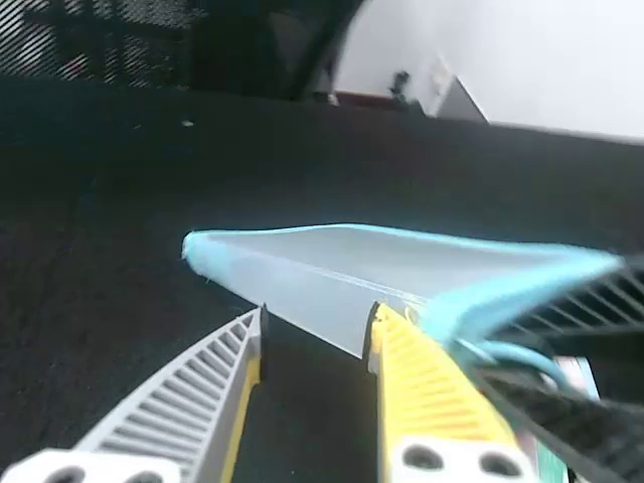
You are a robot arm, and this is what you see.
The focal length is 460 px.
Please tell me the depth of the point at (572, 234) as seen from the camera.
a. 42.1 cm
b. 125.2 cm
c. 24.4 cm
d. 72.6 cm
a.

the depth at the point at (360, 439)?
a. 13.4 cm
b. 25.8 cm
b.

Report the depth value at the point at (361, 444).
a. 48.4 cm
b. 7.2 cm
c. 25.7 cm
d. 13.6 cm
c.

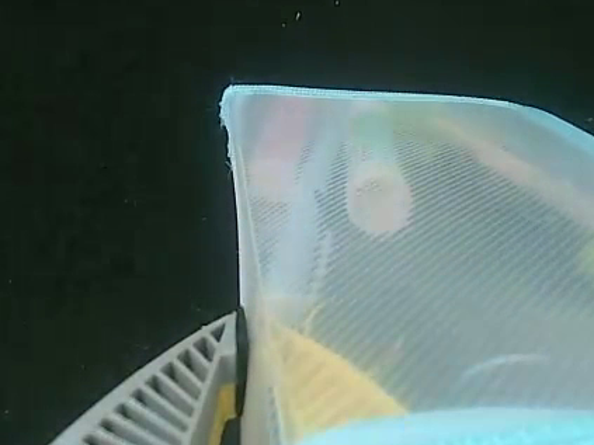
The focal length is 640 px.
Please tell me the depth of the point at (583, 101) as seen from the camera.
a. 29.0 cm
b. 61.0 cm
a.

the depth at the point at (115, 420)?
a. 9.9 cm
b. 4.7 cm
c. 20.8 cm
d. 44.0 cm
a.

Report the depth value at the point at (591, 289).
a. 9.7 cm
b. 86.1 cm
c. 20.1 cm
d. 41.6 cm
c.

